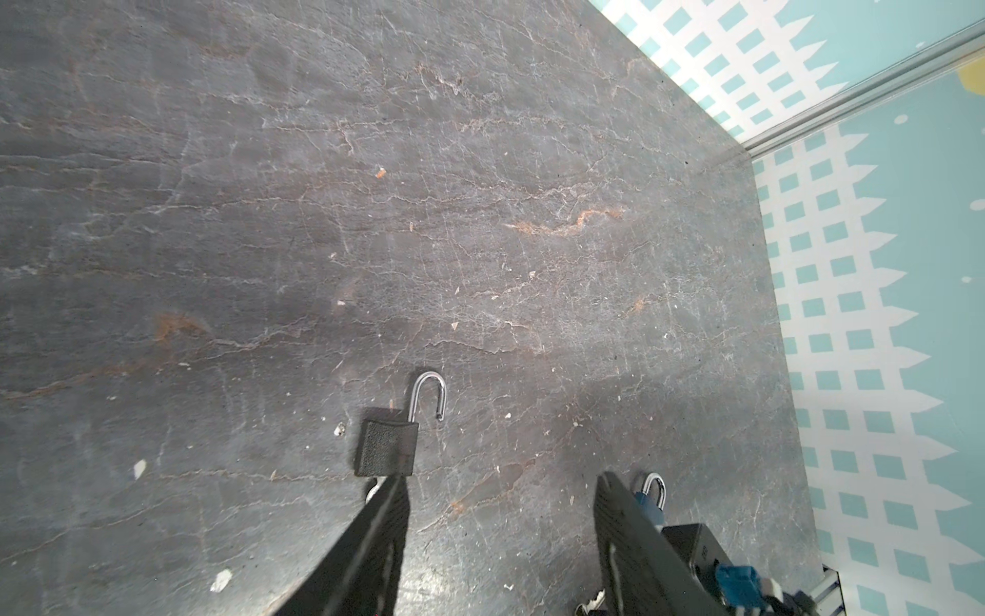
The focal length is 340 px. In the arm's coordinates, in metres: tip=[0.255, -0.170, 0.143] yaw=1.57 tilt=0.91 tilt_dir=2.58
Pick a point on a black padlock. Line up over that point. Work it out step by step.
Black padlock: at (386, 448)
Where the gripper would land: (369, 448)
Gap right in the image ~ 0.010 m
Gap up in the image ~ -0.001 m
Image right, in the arm's axes = (cos(yaw), sin(yaw)) = (cos(1.57), sin(1.57)) = (0.001, 1.000)
Image up, in the arm's axes = (-sin(yaw), cos(yaw)) = (-1.000, 0.001)
Move = gap right * image right + gap up * image up = 0.010 * (0.001, 1.000) + (-0.001) * (-1.000, 0.001) = (0.001, 0.010) m
Goal = tip + move = (0.255, -0.170) + (0.001, 0.010) = (0.256, -0.160) m
Length of the move = sqrt(0.001**2 + 0.010**2) = 0.010 m
Already lined up (within 0.02 m)? 0.010 < 0.02, so yes
